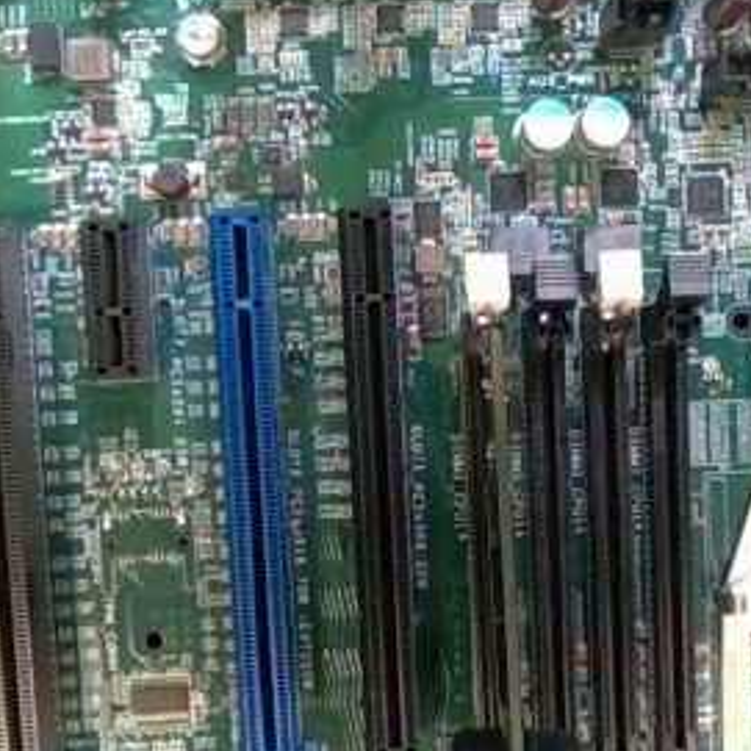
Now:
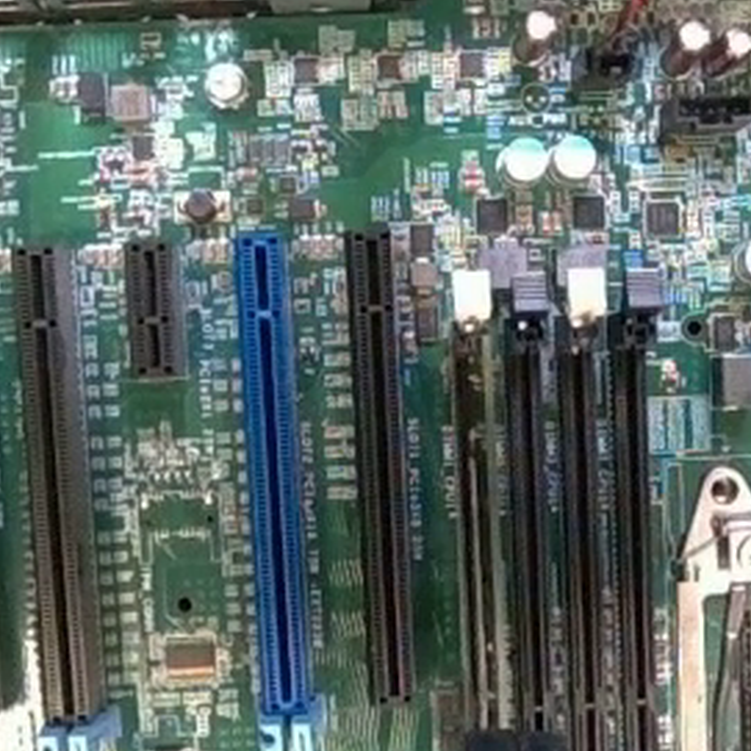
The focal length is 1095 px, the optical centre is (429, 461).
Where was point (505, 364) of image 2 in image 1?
[524, 362]
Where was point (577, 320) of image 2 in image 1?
[609, 311]
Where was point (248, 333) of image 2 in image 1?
[225, 327]
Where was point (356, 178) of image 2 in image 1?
[351, 148]
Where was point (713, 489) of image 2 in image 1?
out of view
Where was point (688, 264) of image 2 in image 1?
[734, 248]
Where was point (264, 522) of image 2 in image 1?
[244, 545]
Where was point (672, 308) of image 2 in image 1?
[715, 299]
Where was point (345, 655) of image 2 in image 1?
[338, 698]
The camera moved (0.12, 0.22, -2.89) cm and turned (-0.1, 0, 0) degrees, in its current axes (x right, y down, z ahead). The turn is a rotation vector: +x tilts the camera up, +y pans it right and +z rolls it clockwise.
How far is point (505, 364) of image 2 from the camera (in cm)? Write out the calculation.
Same point in image 1: (524, 362)
Lens distortion: small
Without the rotation = (524, 362) rotated by (0.1, 0, 0) degrees = (524, 360)
Disparity in x = 524 - 505 = 19 px
Pixels from centre = 524 - 429 = 95 px
Depth = (focal length * move right - pixels from centre * move ahead) / disparity = (1095 * 0.12 - 95 * (-2.89)) / 19 = (131.4 - (-274.55)) / 19 = 405.95 / 19 = 21.4 cm
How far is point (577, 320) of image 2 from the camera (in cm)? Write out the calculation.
Same point in image 1: (609, 311)
Lens distortion: small
Without the rotation = (609, 311) rotated by (0.1, 0, 0) degrees = (609, 309)
Disparity in x = 609 - 577 = 32 px
Pixels from centre = 609 - 429 = 180 px
Depth = (focal length * move right - pixels from centre * move ahead) / disparity = (1095 * 0.12 - 180 * (-2.89)) / 32 = (131.4 - (-520.2)) / 32 = 651.6 / 32 = 20.4 cm
